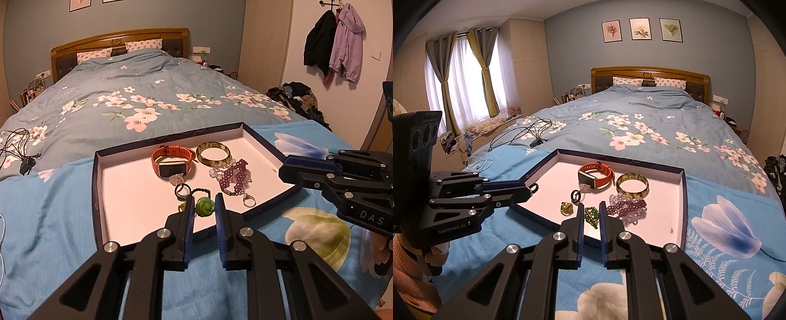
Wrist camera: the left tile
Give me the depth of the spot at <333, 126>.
49.4 in.
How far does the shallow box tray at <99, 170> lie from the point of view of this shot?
10.1 in.
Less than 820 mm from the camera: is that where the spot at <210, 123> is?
Yes.
